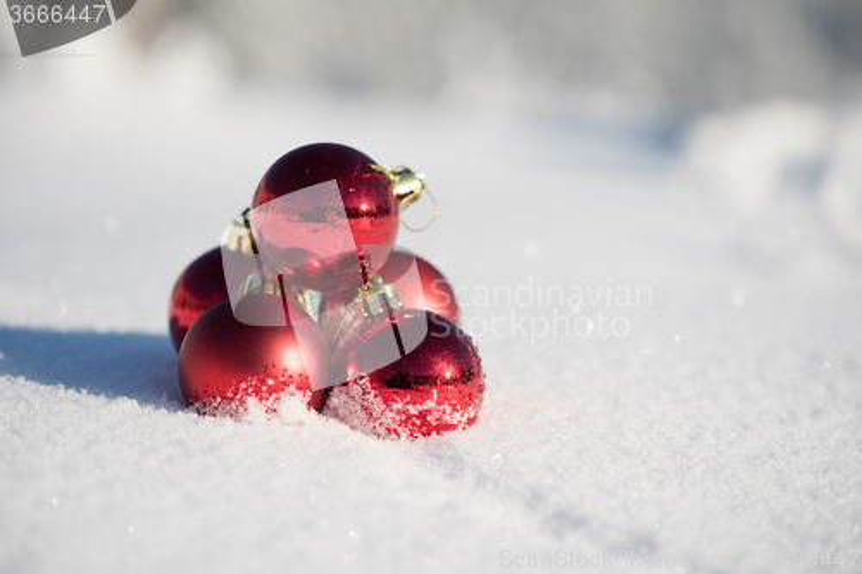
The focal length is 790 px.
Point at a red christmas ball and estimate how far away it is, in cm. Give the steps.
Position in the image: (407, 376)
Endpoints: (333, 380), (483, 373)
Apparent span = sqrt((483 - 333)**2 + (380 - 373)**2) = 150 px
Physical span ~ 5.7 cm
Depth = focal length * physical span / apparent span = 790 * 5.7 / 150 = 30.0 cm
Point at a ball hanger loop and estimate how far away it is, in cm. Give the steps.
Position in the image: (411, 193)
Endpoints: (400, 166), (424, 228)
Apparent span = sqrt((424 - 400)**2 + (228 - 166)**2) = 66 px
Physical span ~ 2.8 cm
Depth = focal length * physical span / apparent span = 790 * 2.8 / 66 = 33.5 cm
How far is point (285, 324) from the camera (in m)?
0.30
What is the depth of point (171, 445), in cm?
27.2
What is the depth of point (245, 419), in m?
0.29
